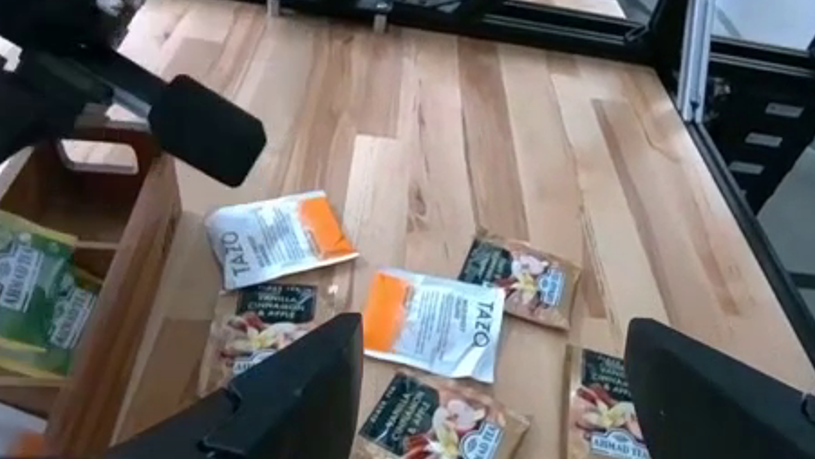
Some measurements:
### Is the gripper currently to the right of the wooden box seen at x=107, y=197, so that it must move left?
yep

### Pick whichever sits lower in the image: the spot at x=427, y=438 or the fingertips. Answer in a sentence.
The spot at x=427, y=438 is lower in the image.

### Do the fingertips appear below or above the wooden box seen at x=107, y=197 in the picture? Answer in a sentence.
The fingertips appear below the wooden box seen at x=107, y=197 in the picture.

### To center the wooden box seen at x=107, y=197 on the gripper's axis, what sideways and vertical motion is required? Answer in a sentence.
It's 22.0 centimetres to the left and 3.8 centimetres down.

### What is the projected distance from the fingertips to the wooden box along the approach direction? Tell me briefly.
Roughly 24.2 centimetres ahead of the tips.

